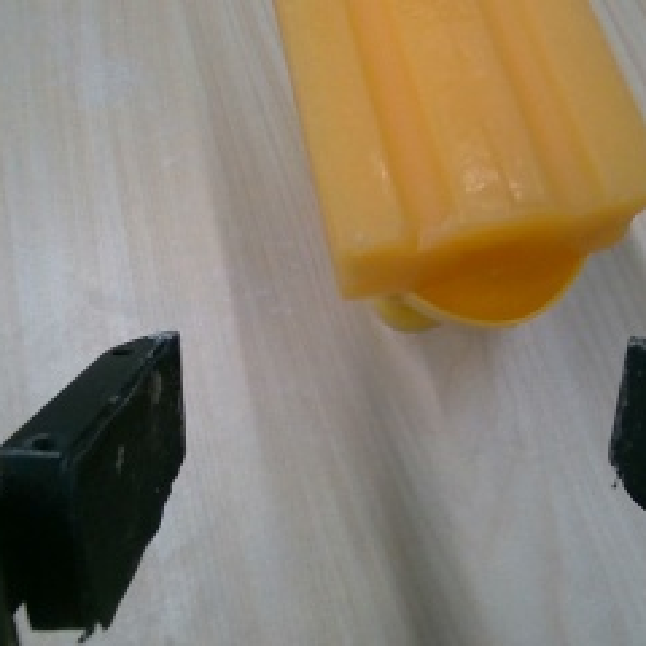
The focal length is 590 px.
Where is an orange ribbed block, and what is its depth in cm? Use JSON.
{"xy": [491, 173], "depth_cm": 12.0}
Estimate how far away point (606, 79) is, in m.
0.128
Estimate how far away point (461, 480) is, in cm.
18.4
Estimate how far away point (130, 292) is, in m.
0.207
